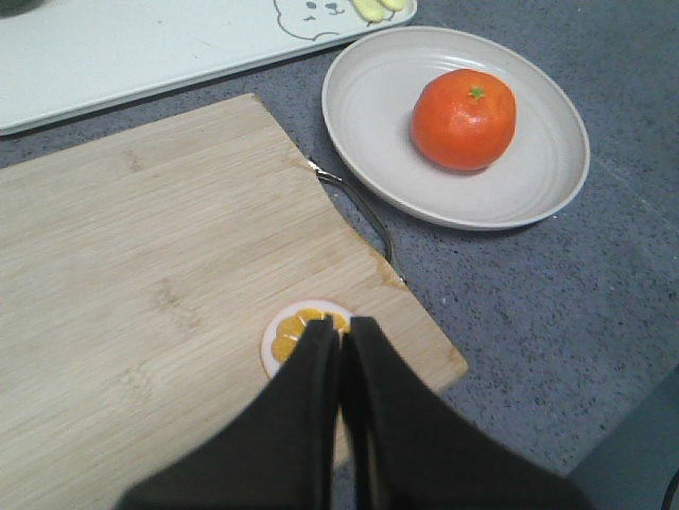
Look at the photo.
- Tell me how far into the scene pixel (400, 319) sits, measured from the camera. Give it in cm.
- 29.0 cm
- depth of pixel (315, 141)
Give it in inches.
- 14.9 in
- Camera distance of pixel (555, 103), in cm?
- 41.5 cm
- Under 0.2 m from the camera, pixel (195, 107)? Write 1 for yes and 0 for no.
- 0
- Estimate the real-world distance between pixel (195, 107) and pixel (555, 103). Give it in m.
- 0.278 m
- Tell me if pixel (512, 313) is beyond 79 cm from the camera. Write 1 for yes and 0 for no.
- 0
